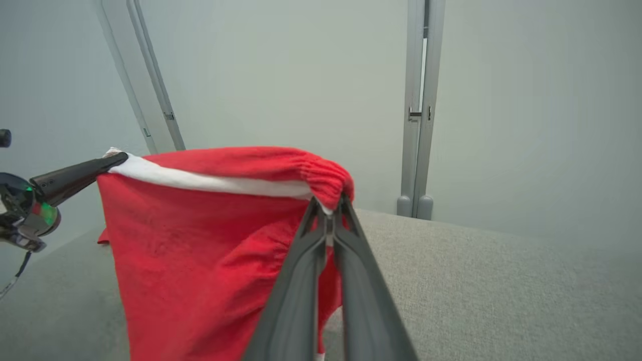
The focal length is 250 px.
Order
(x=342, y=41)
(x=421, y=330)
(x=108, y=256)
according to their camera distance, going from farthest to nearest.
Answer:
(x=342, y=41), (x=108, y=256), (x=421, y=330)

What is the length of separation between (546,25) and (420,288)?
1.623ft

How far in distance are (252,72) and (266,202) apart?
648mm

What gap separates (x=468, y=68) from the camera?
49.0 centimetres

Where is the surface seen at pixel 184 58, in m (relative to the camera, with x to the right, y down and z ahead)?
(-0.417, -0.368, 0.745)

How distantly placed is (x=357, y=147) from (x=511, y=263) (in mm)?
436

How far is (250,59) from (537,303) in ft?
2.44

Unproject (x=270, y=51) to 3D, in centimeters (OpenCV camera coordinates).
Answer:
(-13.0, -33.0, 63.7)

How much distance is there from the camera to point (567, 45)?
40.2 centimetres

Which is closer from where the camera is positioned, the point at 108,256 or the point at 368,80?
the point at 108,256

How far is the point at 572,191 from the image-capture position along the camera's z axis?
0.49m

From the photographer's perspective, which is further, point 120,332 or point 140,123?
point 140,123

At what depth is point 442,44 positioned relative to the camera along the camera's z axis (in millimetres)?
491

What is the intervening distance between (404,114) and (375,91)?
0.09 meters

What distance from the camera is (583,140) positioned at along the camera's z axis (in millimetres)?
445

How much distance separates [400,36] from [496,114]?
25.5cm

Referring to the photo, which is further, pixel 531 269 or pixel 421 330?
pixel 531 269

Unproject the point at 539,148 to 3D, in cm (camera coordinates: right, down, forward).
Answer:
(44.2, -6.3, 48.7)

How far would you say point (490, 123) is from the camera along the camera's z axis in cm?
51.3

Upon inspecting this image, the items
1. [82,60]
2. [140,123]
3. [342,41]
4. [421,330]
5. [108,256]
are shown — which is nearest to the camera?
[421,330]

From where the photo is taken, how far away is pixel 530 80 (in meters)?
0.45

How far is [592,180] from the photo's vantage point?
18.28 inches

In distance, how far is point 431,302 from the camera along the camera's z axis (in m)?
0.25
